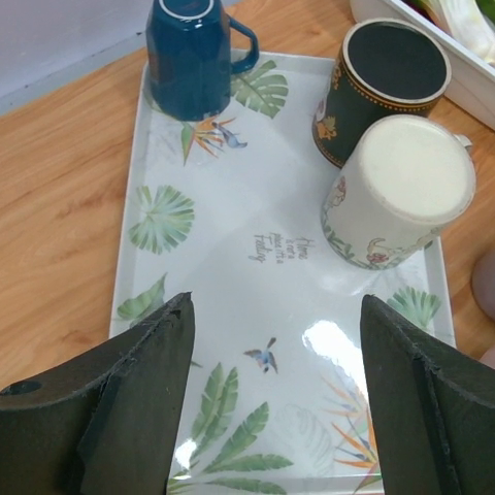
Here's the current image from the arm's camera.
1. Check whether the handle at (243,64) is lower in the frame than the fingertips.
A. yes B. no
B.
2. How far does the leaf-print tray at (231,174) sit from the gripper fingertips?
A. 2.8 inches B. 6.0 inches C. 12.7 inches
C.
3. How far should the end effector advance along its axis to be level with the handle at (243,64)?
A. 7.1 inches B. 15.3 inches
B.
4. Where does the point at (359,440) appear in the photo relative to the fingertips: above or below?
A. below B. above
A.
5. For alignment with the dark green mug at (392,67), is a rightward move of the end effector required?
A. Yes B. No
A.
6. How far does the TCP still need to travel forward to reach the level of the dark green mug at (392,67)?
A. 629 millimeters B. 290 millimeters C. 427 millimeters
B.
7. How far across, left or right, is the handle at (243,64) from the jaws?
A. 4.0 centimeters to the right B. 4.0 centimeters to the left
B.
